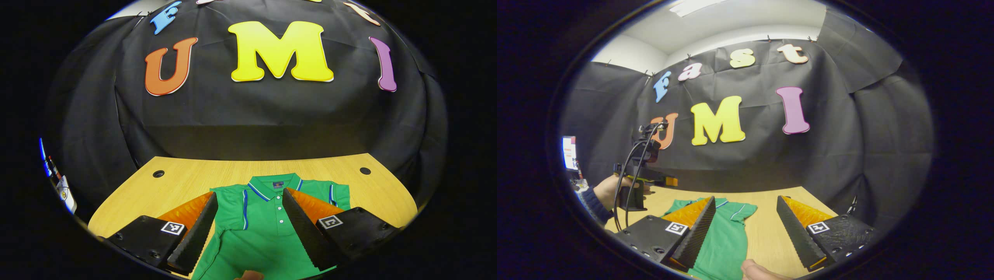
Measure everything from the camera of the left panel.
<question>Along the viewing direction, how far away is the green polo shirt at pixel (260, 221)?</question>
<answer>Approx. 24 centimetres</answer>
<question>For pixel (263, 150) and pixel (244, 90), which is farther from the camera?</question>
<answer>Pixel (263, 150)</answer>
<question>Is it pixel (168, 110) or pixel (238, 56) that's closer to the camera?</question>
<answer>Pixel (238, 56)</answer>
